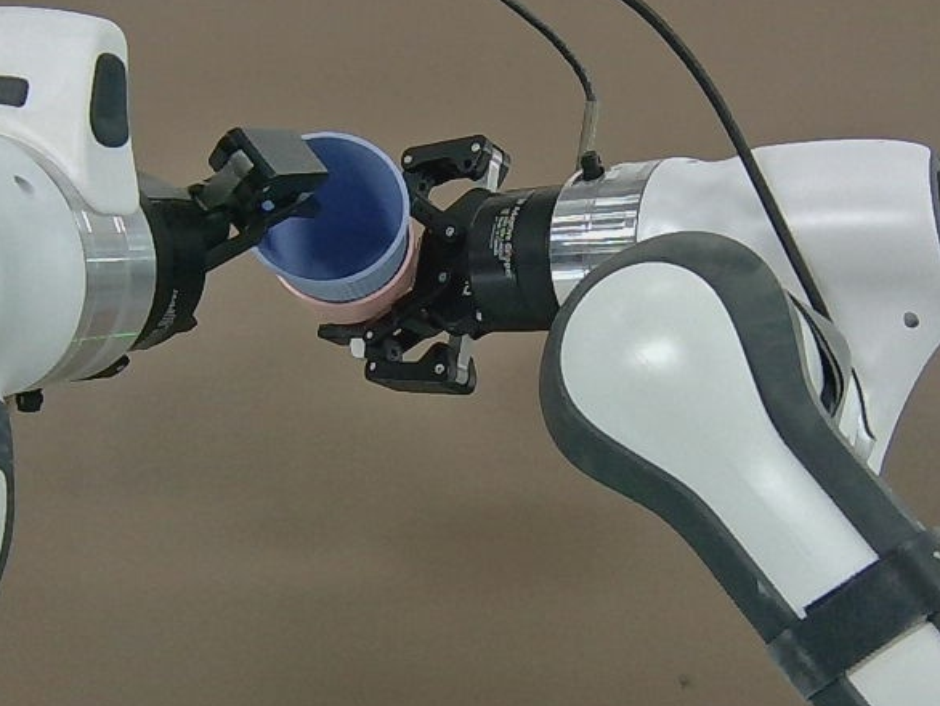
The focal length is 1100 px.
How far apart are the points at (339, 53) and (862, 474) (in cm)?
66.5
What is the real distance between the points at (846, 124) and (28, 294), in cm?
72.6
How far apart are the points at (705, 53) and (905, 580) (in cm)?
64.7
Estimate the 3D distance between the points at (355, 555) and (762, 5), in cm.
54.9
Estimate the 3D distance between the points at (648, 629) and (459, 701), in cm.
15.4
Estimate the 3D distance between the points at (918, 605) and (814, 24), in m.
0.688
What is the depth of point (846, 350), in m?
0.454
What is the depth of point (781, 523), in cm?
35.3
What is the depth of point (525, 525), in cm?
84.8
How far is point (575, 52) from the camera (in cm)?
88.7
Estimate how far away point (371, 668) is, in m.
0.839
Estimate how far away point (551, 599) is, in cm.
84.2
